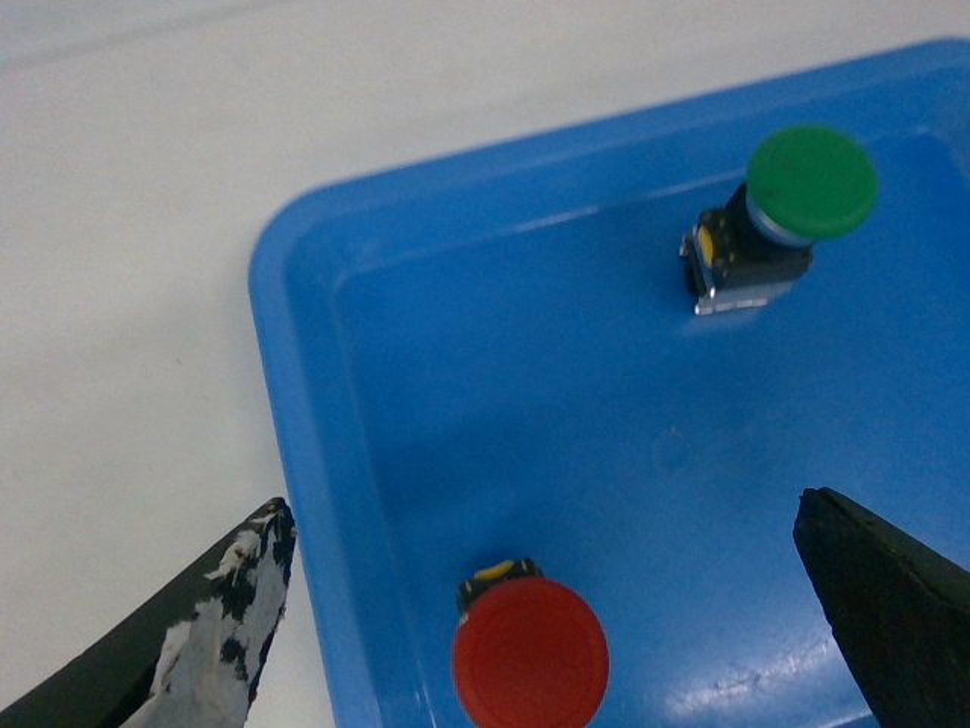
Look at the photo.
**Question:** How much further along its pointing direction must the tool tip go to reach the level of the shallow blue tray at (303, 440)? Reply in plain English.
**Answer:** 95 mm along the approach axis.

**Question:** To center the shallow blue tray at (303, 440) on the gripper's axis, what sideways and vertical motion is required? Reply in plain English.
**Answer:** Move 75 mm to the left and 54 mm down.

